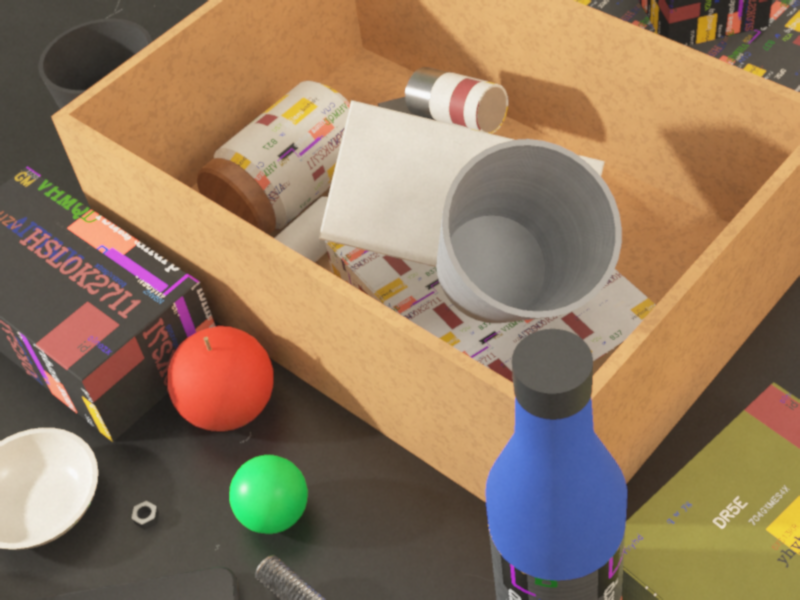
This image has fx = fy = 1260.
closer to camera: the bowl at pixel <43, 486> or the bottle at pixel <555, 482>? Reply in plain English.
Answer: Closer: the bottle
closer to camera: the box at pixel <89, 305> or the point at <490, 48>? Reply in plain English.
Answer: Closer: the box at pixel <89, 305>
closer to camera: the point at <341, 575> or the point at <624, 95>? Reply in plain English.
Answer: Closer: the point at <341, 575>
